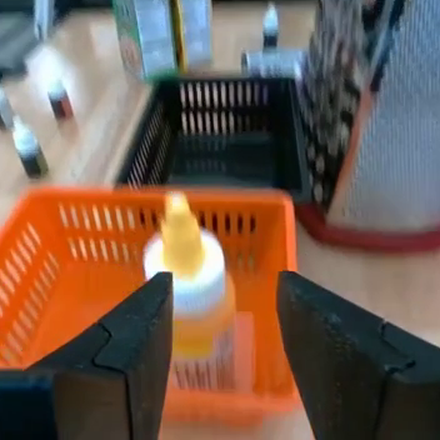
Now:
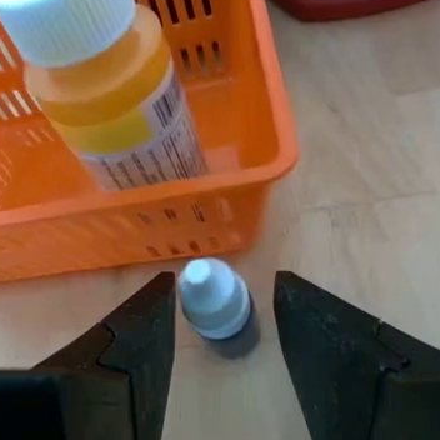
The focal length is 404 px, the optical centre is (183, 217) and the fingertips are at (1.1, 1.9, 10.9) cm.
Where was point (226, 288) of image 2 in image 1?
out of view
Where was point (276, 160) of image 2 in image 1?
[289, 398]
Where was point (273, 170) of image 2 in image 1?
[286, 405]
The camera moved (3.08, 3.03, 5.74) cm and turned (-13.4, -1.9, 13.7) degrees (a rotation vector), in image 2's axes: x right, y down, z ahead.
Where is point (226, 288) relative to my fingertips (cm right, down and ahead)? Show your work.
In image 1: out of view, so can't triangulate
Depth ≈ 9.4 cm
Right of the camera = (x − centre x) × depth / focal length = (226 − 183) × 9.4 / 404 = 1.0 cm
Down from the camera = (y − centre y) × depth / focal length = (288 − 217) × 9.4 / 404 = 1.7 cm
From the fingertips = (right, down, depth) − fingertips = (1.0, 1.7, 9.4) − (1.1, 1.9, 10.9) = (-0.1, -0.2, -1.5) cm
Is that point where the fingertips would close? yes
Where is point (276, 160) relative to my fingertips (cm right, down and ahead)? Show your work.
In image 1: (289, 398)
Lens distortion: small
Without the rotation = (289, 398) rotated by (13.4, 1.9, -13.7) degrees = (323, 266)
Shift in y = 266 − 160 = 106 px
Pixels from centre = 266 − 217 = 49 px
Depth = (focal length × move down − pixels from centre × move ahead) / shift = (404 × 3.03 − 49 × 5.74) / 106 = (1224.12 − 281.26) / 106 = 942.86 / 106 = 8.9 cm
Right of the camera = (x − centre x) × depth / focal length = (276 − 183) × 8.9 / 404 = 2.0 cm
Down from the camera = (y − centre y) × depth / focal length = (160 − 217) × 8.9 / 404 = -1.3 cm
From the fingertips = (right, down, depth) − fingertips = (2.0, -1.3, 8.9) − (1.1, 1.9, 10.9) = (0.9, -3.2, -2.0) cm
Is that point where the fingertips would close? no
